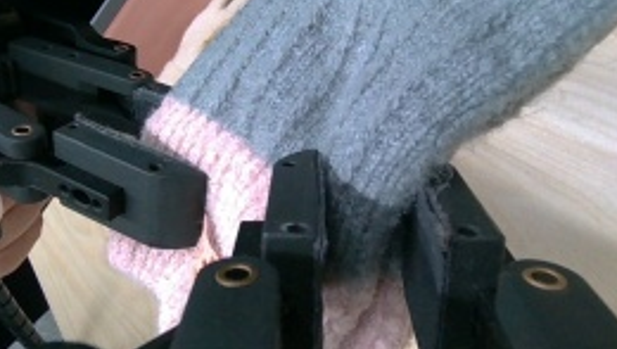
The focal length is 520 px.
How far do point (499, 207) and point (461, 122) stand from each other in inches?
6.57

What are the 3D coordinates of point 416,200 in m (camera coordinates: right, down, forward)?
(0.019, 0.004, 0.090)

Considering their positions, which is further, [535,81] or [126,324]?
[126,324]

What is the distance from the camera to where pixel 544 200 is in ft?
0.76

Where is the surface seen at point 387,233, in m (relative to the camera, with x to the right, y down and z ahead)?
(0.014, 0.011, 0.093)

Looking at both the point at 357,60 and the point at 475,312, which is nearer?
the point at 475,312

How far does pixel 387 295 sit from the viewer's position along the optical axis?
9.6cm

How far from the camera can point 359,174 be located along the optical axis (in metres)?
0.09

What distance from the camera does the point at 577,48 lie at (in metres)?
0.08

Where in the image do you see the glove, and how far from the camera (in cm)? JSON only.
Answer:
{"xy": [471, 24], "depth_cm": 8.9}

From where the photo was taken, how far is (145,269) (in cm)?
13.9

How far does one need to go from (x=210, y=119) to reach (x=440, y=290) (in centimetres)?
7.4

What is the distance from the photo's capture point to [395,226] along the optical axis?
0.09 metres

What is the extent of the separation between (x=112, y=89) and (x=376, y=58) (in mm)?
108

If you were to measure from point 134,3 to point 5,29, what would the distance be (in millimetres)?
227

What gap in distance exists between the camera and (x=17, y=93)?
18.1cm

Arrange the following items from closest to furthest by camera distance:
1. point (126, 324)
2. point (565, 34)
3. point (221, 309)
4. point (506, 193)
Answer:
1. point (221, 309)
2. point (565, 34)
3. point (506, 193)
4. point (126, 324)

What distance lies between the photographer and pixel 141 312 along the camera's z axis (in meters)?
0.36
